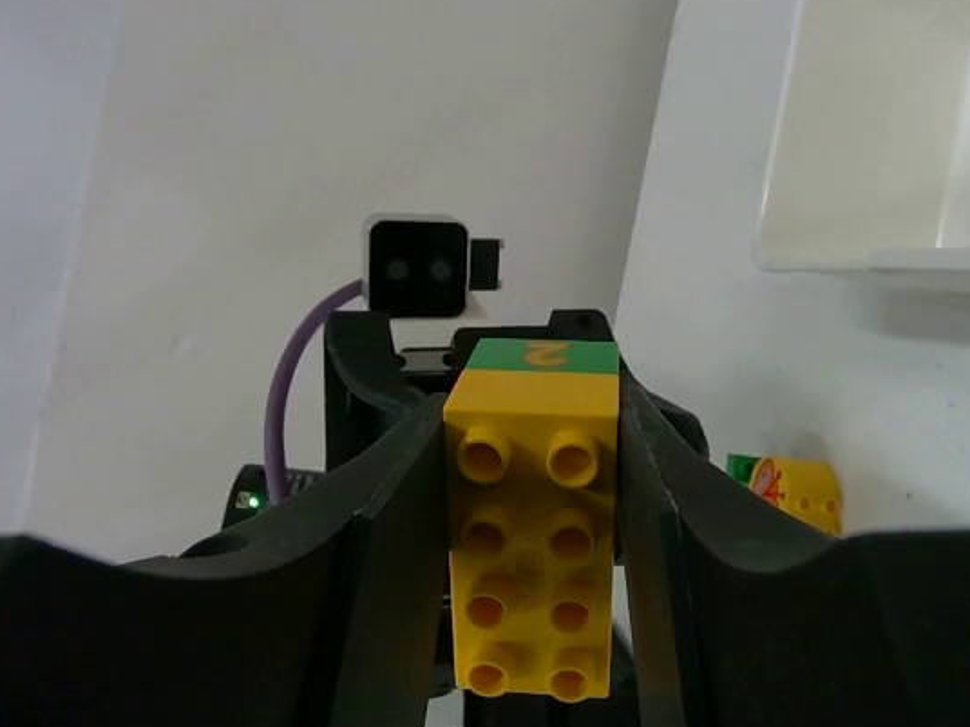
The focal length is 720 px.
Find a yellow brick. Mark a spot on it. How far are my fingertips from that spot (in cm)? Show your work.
Where the fingertips would meet: at (537, 403), depth: about 14.9 cm
Yellow brick: at (532, 550), depth: about 13.2 cm
Ahead = object depth - fingertip depth = 13.2 - 14.9 = -1.7 cm
Right of the fingertips: about 0.0 cm
Down from the fingertips: about 2.5 cm
Straight-line distance = sqrt(ahead^2 + right^2 + down^2) = sqrt((-1.7)^2 + 0.0^2 + 2.5^2) = 3.0 cm
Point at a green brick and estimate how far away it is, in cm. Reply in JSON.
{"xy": [545, 353], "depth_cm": 15.4}
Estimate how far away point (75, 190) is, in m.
0.704
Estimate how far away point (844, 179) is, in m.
0.333
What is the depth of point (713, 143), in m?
0.616
